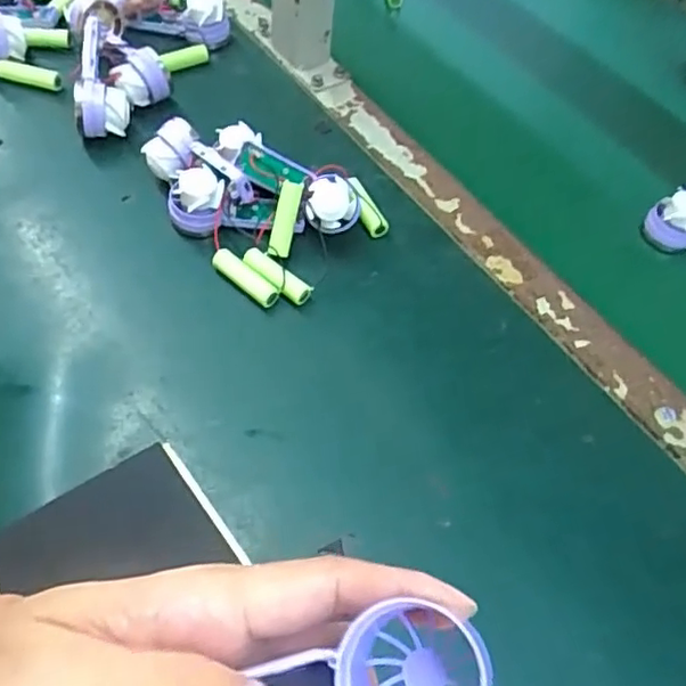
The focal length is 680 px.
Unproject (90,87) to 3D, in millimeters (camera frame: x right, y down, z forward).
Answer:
(-190, -192, 510)

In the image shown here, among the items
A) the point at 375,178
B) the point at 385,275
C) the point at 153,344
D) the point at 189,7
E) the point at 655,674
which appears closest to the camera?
the point at 655,674

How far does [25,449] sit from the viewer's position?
0.378 metres

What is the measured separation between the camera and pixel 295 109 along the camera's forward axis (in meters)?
0.553

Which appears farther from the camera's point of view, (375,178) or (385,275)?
(375,178)

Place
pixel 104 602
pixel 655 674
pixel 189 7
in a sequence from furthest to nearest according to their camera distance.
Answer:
pixel 189 7 → pixel 655 674 → pixel 104 602

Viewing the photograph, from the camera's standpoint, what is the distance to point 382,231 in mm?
490

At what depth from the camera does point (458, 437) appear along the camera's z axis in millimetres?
407

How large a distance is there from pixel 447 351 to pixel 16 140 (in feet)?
1.220

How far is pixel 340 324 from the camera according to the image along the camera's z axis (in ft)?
1.462

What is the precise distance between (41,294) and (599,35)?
26.67 inches

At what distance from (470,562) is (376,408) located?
0.102 m

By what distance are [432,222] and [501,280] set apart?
7.3cm

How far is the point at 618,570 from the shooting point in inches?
14.53

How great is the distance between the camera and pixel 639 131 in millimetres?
588

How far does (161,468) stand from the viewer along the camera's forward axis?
0.376m

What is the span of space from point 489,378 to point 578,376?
59 millimetres

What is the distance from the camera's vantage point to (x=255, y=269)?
456 millimetres

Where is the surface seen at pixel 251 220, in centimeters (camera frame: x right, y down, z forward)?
(-6.5, -8.7, 47.9)

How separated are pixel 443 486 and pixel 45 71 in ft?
1.528

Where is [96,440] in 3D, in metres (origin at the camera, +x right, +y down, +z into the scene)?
(-0.140, 0.055, 0.384)

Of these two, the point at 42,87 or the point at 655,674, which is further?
the point at 42,87

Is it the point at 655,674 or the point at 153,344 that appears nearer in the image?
the point at 655,674
